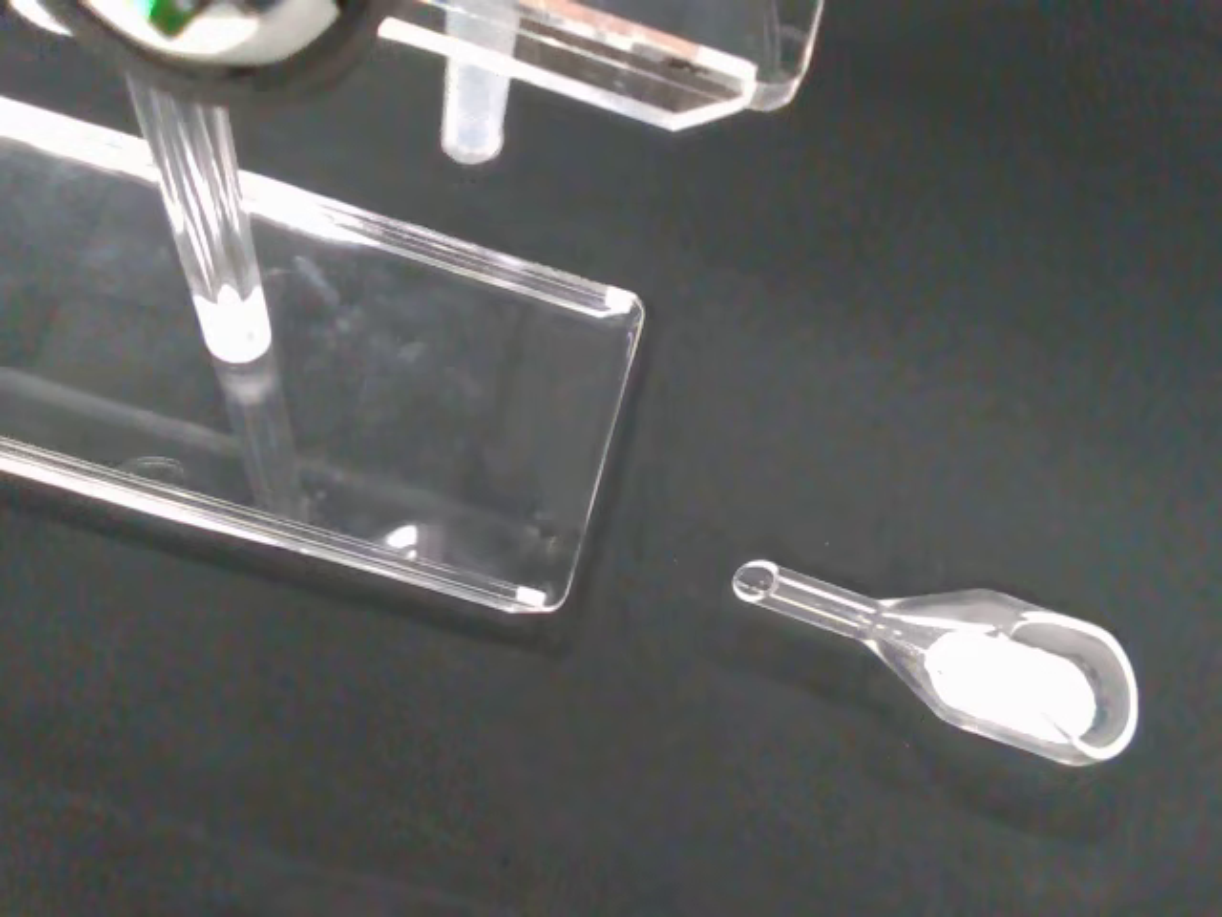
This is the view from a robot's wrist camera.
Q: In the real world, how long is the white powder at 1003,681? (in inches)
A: 1.8 in.
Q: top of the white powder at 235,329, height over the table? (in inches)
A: 1.3 in.
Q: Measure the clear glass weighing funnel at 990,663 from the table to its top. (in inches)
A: 0.9 in.
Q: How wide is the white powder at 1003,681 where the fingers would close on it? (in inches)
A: 0.8 in.
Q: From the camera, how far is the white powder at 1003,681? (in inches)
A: 11.9 in.
